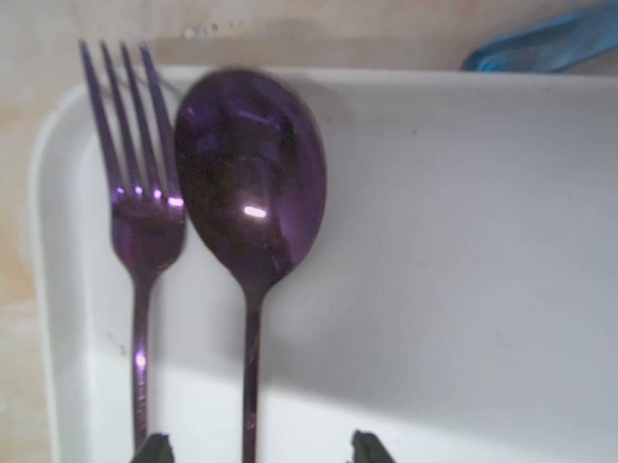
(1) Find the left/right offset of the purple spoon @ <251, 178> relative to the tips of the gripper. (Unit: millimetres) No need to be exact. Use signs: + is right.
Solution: -5
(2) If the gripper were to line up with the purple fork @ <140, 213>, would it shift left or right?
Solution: left
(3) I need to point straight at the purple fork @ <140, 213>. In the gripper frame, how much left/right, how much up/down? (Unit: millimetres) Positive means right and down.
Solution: [-34, -42]
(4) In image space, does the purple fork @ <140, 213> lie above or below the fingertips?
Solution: above
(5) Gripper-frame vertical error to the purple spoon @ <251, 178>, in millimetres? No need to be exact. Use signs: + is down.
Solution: -55
